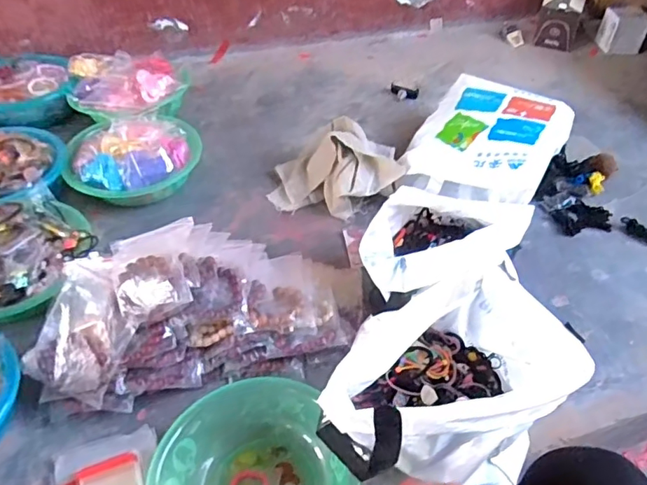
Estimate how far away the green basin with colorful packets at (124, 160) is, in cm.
96.2
